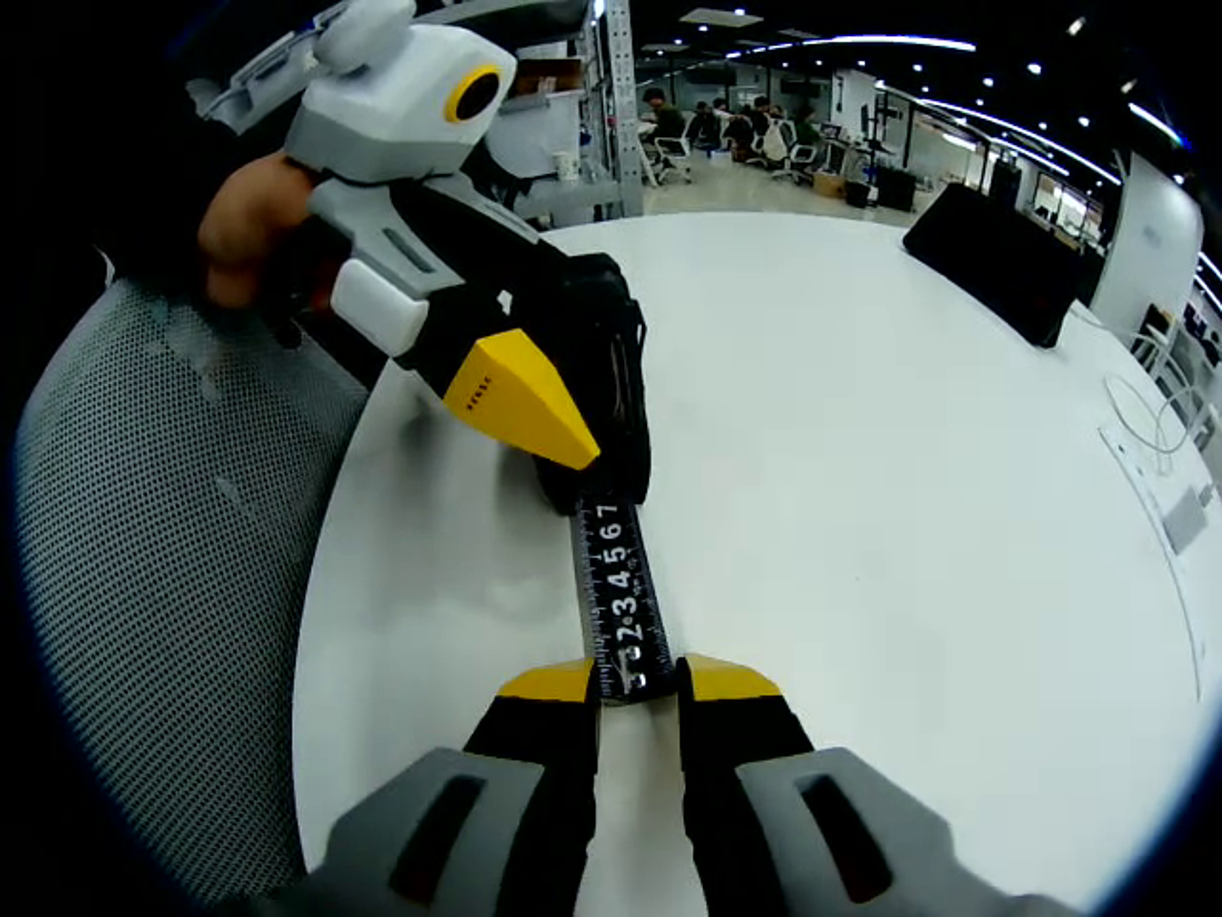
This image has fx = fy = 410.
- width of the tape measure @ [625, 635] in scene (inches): 1
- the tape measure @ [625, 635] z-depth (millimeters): 120
